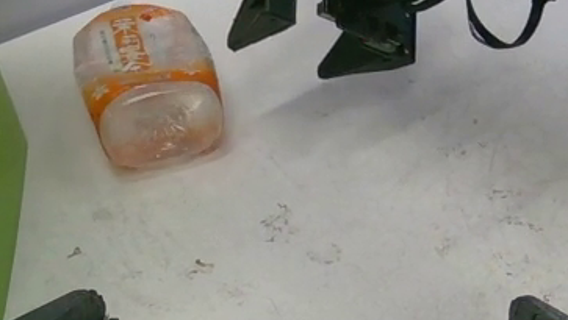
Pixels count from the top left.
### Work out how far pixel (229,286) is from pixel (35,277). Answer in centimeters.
14.1cm

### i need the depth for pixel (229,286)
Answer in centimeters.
48.0cm

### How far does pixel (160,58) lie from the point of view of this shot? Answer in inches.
22.4in

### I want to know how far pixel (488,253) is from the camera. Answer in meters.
0.490m

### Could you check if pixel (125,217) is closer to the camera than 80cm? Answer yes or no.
yes

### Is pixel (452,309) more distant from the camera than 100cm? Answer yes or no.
no

